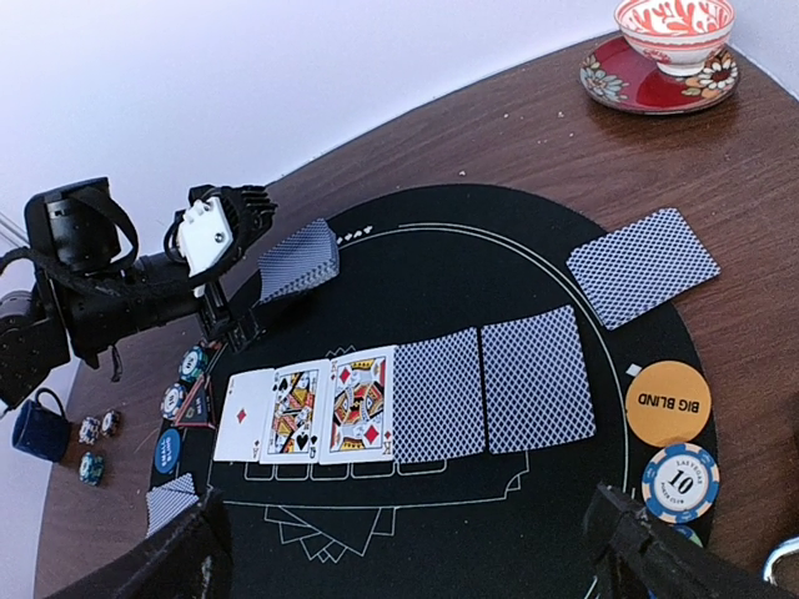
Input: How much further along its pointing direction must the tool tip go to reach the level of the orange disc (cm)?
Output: roughly 9.4 cm
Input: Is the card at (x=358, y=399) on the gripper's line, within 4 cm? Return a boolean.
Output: false
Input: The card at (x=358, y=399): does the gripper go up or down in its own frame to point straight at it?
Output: down
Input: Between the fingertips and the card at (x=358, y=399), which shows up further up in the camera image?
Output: the card at (x=358, y=399)
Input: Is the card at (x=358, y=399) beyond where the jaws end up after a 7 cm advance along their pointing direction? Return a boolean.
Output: true
